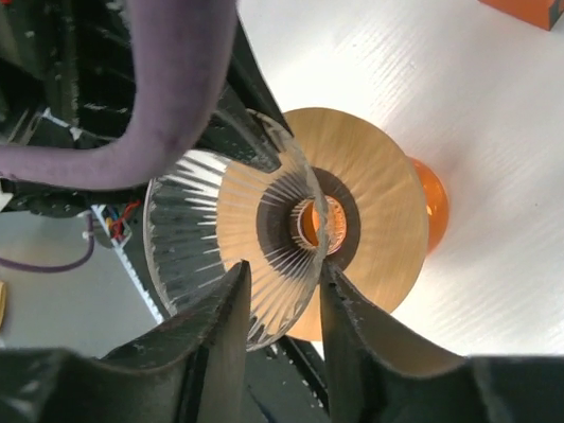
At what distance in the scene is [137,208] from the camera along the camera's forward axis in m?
0.486

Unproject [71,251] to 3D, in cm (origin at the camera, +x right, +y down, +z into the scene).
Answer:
(-28.8, 5.5, 57.5)

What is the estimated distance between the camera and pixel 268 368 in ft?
1.311

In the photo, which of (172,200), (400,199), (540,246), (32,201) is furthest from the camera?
(32,201)

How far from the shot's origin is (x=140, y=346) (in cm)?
7.7

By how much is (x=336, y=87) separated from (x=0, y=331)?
0.687 m

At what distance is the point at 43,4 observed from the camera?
0.277 ft

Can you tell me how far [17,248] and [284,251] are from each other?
1.963 feet

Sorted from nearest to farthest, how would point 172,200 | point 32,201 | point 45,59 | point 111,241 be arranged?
point 45,59
point 172,200
point 32,201
point 111,241

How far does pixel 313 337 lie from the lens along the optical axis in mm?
209

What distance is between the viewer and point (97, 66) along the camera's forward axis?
119 millimetres

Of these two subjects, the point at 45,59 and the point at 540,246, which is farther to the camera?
the point at 540,246

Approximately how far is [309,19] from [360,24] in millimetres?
50

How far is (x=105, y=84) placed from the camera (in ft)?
0.431

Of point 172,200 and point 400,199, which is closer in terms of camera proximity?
point 400,199

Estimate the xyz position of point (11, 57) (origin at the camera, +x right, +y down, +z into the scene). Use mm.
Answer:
(-64, -36, 100)

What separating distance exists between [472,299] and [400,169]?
0.167m

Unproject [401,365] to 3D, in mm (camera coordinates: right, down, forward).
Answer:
(19, 24, 64)

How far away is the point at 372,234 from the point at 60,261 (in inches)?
21.09

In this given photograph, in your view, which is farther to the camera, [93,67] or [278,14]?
[278,14]

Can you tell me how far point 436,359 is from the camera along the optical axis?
2.63 inches

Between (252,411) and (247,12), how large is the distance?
0.389 meters

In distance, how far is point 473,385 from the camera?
32 mm
